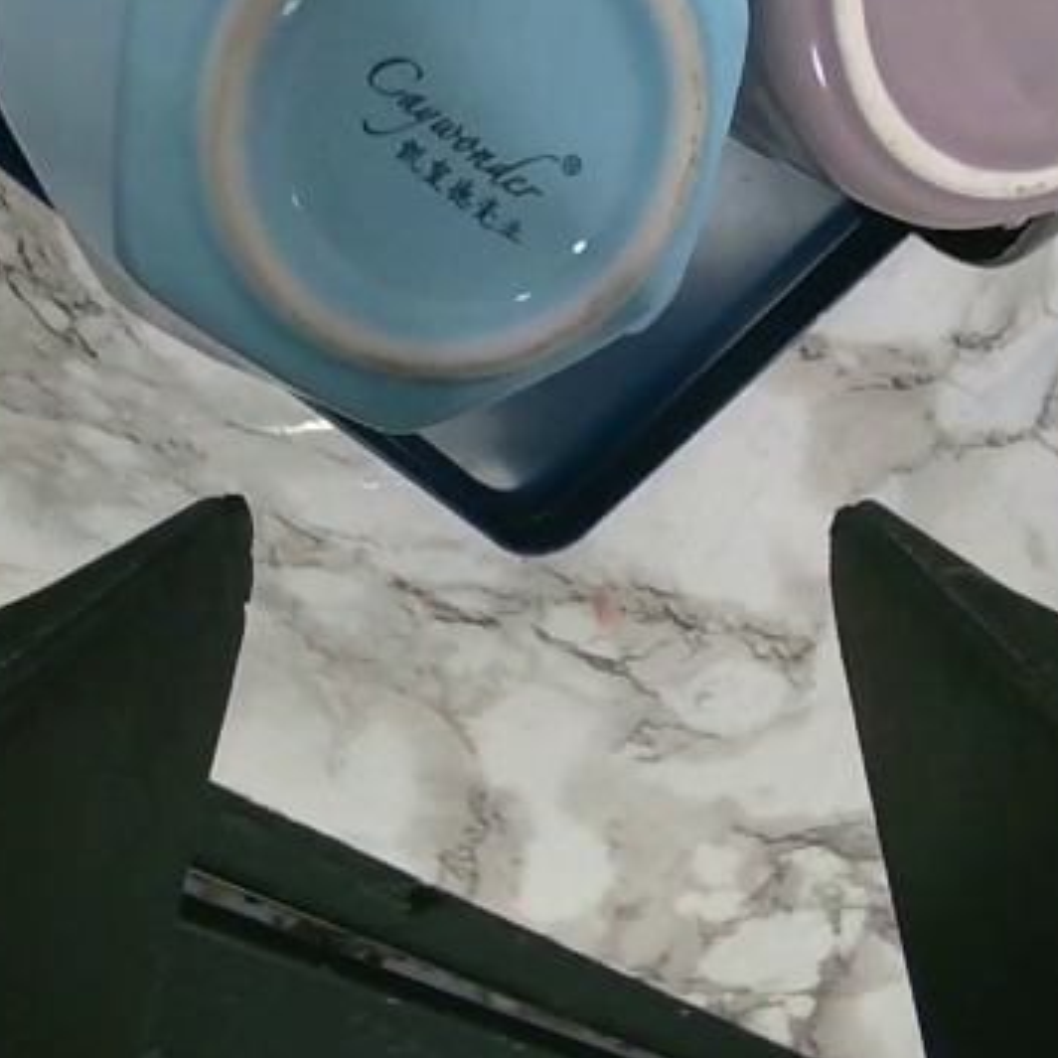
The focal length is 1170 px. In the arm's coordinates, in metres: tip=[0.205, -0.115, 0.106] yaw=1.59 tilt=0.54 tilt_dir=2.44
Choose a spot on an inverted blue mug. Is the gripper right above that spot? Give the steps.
Inverted blue mug: pixel (406, 75)
Where the gripper would land: (372, 272)
Error right in the picture: about -0.017 m, ignoring height (the point only appears right of the landing spot because of the viewpoint)
Error up in the picture: about 0.062 m
Picture right, in the arm's axes = (cos(yaw), sin(yaw)) = (cos(1.59), sin(1.59)) = (-0.019, 1.000)
Picture up, in the arm's axes = (-sin(yaw), cos(yaw)) = (-1.000, -0.019)
Move = error right * picture right + error up * picture up = -0.017 * (-0.019, 1.000) + 0.062 * (-1.000, -0.019) = (-0.062, -0.018) m
New position = tip + move = (0.205, -0.115) + (-0.062, -0.018) = (0.143, -0.133) m
Distance to move = sqrt((-0.062)^2 + (-0.018)^2) = 0.065 m
Lined up (within 0.02 m)? 0.065 >= 0.02, so no
